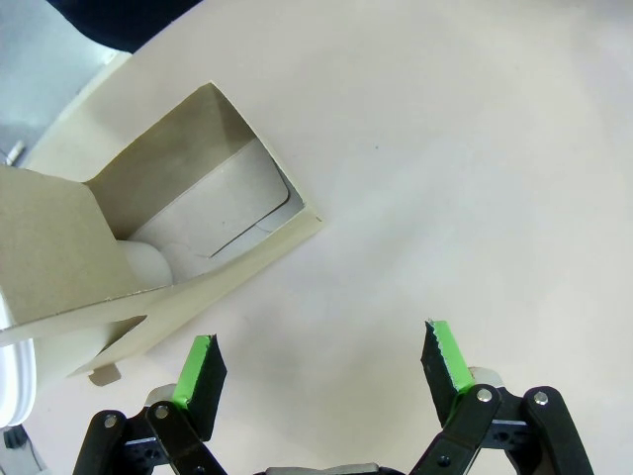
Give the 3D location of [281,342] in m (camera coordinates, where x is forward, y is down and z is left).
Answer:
(0.243, 0.070, 0.024)

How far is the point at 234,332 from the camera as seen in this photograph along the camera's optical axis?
0.248 meters

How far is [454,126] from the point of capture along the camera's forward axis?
235 mm

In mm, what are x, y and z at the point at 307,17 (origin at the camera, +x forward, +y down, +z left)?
(258, -188, 8)

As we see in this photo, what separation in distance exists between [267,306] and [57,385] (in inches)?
9.64

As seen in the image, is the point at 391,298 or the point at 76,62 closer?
the point at 391,298

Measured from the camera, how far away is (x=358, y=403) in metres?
0.232

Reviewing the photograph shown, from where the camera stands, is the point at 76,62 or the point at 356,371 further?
the point at 76,62

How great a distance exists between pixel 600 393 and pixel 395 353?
0.181 metres

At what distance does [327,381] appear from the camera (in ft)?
0.775

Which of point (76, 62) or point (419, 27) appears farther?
point (76, 62)

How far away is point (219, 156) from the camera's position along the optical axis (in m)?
0.249

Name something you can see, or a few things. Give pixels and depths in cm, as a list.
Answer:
- carrier [189,228]: 25.8 cm

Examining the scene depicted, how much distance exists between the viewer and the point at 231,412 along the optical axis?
0.245 m

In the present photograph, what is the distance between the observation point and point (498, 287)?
0.731 ft

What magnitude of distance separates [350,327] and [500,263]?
113mm

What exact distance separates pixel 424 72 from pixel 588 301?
212 mm

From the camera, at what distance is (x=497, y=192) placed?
227 mm
